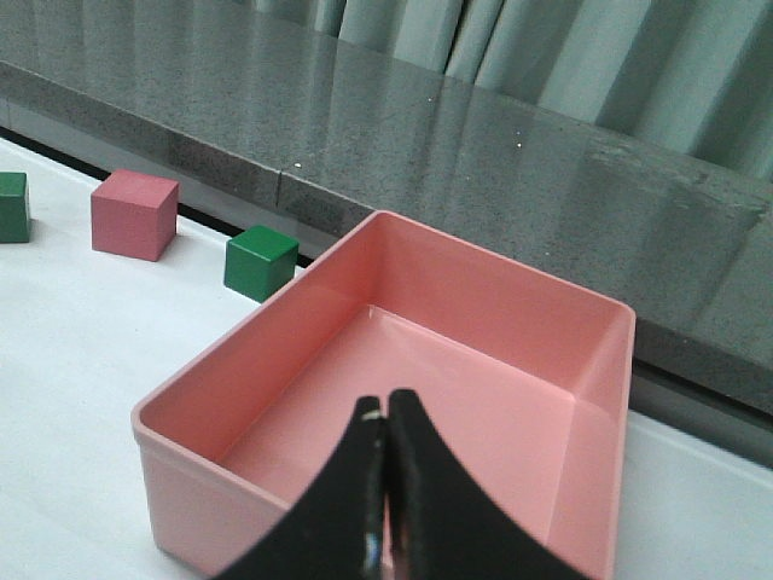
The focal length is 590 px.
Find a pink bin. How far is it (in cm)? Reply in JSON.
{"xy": [513, 355], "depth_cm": 54.7}
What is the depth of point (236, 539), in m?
0.299
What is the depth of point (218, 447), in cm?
38.7
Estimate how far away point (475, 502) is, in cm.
7.6
